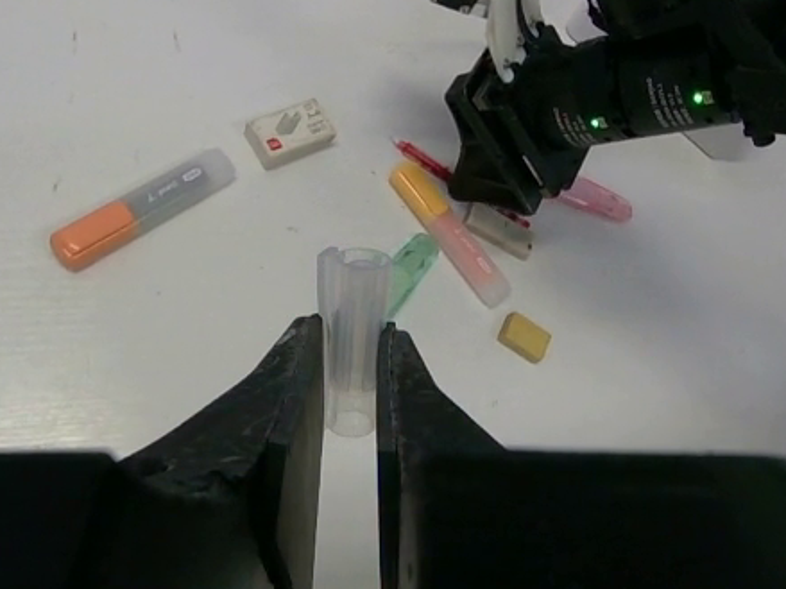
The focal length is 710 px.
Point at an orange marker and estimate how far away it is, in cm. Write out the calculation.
Position in the image: (140, 206)
Endpoints: (55, 258), (230, 160)
Size in pixels = √((230 − 55)² + (258 − 160)²) = 201 px
Real size ≈ 12.2 cm
Distance = focal length × real size / size in pixels = 710 × 12.2 / 201 = 43.1 cm
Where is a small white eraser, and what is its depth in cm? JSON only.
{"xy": [289, 131], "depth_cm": 46.5}
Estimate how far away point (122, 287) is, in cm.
40.5
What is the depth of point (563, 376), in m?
0.498
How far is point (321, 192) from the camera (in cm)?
47.6
